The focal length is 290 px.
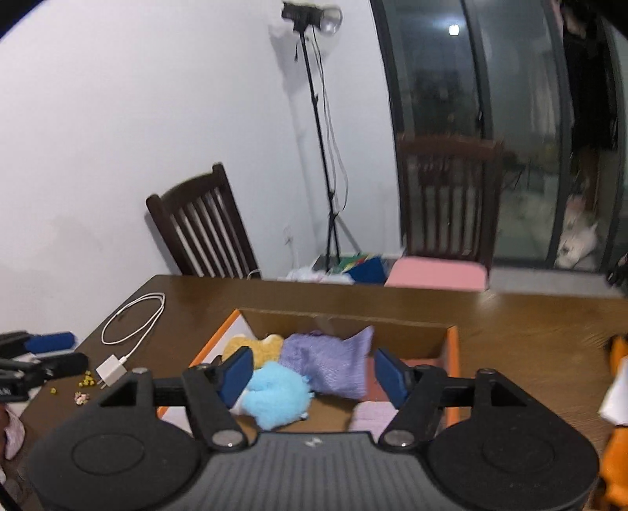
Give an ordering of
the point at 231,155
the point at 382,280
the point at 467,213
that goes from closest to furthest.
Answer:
the point at 467,213 → the point at 231,155 → the point at 382,280

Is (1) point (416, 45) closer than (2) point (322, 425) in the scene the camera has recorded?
No

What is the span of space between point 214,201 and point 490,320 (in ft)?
3.129

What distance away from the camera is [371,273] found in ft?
5.115

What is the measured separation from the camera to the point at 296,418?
0.335 metres

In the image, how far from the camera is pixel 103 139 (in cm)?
56.8

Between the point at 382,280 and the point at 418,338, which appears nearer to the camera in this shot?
the point at 418,338

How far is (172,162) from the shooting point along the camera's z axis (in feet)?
2.728

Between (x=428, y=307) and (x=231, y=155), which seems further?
(x=231, y=155)

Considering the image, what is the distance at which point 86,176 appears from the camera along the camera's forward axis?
54.6 cm

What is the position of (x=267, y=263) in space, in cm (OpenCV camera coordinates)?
(-24.7, -10.8, 149.0)

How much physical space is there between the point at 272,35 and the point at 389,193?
1.263 meters

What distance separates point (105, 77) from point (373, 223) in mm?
1699

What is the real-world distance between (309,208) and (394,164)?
641mm

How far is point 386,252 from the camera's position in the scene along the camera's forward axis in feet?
6.474

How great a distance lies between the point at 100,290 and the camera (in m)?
0.633

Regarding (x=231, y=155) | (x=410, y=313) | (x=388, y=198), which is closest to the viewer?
(x=410, y=313)

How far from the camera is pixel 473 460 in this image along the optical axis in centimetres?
4.4

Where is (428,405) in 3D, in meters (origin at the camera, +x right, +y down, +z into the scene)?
(0.032, 0.034, 0.073)

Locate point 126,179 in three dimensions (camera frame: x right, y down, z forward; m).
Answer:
(-0.544, -0.305, 0.677)

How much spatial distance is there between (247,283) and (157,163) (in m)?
0.528

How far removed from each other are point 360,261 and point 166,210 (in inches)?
42.62

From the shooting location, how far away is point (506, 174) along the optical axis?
1485 mm
